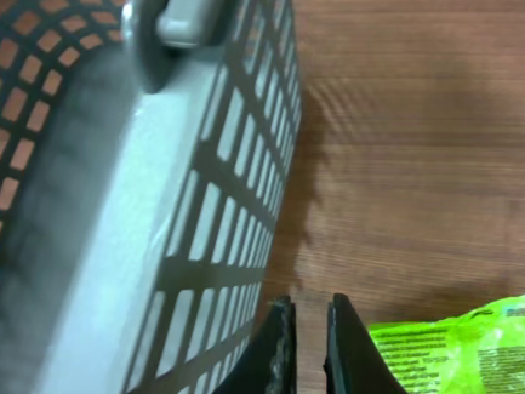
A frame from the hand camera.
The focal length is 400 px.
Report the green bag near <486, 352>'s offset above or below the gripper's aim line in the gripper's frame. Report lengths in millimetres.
165 mm down
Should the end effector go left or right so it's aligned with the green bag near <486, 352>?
right
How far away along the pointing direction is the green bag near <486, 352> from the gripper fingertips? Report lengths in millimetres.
about 127 mm
